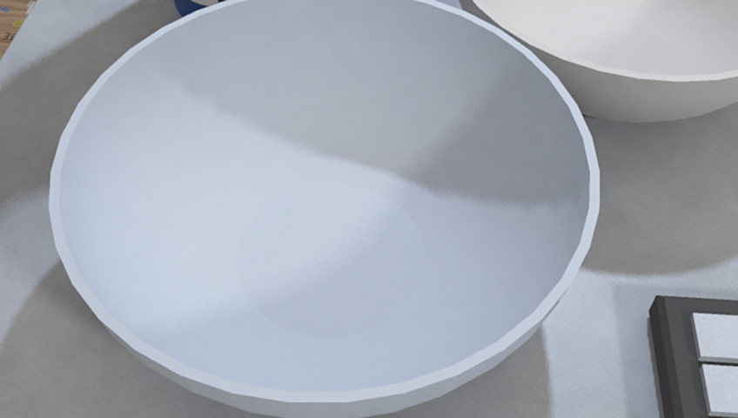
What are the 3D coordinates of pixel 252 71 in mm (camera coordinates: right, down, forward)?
(-45, -53, 339)

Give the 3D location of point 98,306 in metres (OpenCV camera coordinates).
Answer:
(-0.074, 0.027, 0.242)

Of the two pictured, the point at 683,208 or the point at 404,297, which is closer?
the point at 404,297

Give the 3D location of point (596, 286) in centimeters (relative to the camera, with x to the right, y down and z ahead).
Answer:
(8.2, 2.8, 31.7)

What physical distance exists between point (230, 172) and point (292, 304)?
61mm

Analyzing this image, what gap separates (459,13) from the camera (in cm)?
32.0

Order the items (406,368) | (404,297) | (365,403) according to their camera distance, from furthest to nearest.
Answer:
(404,297), (406,368), (365,403)

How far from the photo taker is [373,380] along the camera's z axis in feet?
0.914

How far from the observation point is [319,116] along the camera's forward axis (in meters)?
0.348

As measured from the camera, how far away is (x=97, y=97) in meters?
0.294

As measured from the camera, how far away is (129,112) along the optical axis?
0.310 metres

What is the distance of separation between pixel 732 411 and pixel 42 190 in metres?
0.258

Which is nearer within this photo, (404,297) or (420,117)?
(404,297)

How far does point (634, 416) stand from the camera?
28.6 centimetres

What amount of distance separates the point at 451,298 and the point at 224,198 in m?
0.094

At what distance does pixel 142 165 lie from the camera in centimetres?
31.4

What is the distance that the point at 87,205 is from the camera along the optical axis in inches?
11.26

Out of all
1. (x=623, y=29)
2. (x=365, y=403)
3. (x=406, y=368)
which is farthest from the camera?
(x=623, y=29)

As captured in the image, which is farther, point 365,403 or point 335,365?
point 335,365

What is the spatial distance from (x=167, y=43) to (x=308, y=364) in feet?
0.408

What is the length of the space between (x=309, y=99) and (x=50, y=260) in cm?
11.4

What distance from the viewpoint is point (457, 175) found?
333mm

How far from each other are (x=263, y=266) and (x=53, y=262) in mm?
77
